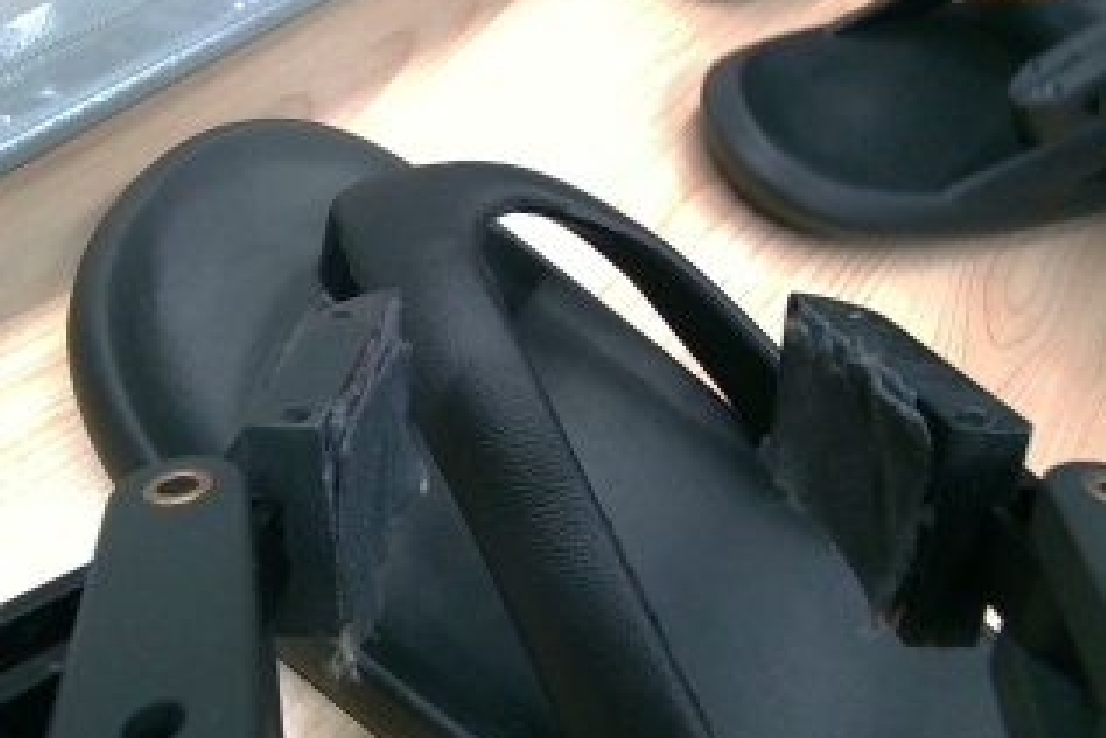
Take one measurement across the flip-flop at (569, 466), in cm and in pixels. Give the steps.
Physical span ≈ 13.3 cm
Endpoints: (338, 698), (731, 305)
Span in the image = √((731 − 338)² + (698 − 305)²) = 556 px
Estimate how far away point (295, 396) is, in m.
0.076
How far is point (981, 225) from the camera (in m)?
0.270
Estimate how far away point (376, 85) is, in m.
0.246
